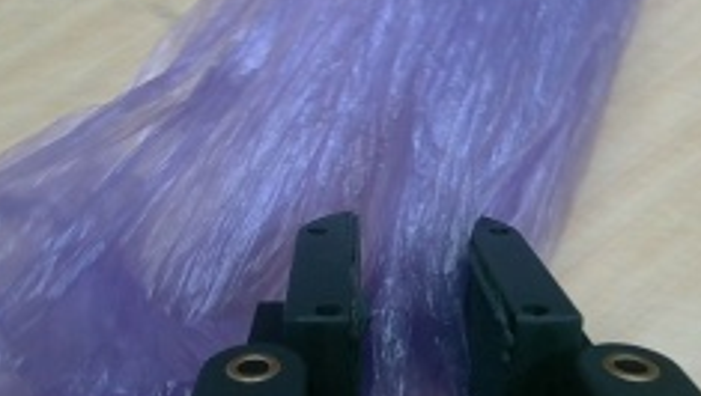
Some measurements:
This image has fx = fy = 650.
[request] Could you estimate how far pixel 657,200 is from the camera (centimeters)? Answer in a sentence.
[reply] From where the picture was taken, pixel 657,200 is about 12.8 cm away.
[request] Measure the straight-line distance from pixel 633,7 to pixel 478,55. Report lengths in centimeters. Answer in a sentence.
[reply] A straight line from pixel 633,7 to pixel 478,55 would be 4.5 cm long.
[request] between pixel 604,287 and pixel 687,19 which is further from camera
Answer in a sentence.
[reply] When pixel 604,287 and pixel 687,19 are compared by camera distance, the farther is pixel 687,19.
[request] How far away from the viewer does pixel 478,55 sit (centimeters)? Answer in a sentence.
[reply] Relative to the camera, pixel 478,55 sits at a depth of 12.0 cm.
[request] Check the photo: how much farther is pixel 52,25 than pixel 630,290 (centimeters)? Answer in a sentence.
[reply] The camera's distance to pixel 52,25 is greater than its distance to pixel 630,290 by 3.3 cm.
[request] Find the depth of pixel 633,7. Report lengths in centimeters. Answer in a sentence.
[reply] The distance between the lens and pixel 633,7 is 14.2 cm.
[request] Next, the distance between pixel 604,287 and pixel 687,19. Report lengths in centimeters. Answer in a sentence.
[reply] The actual distance between pixel 604,287 and pixel 687,19 is close to 7.0 cm.
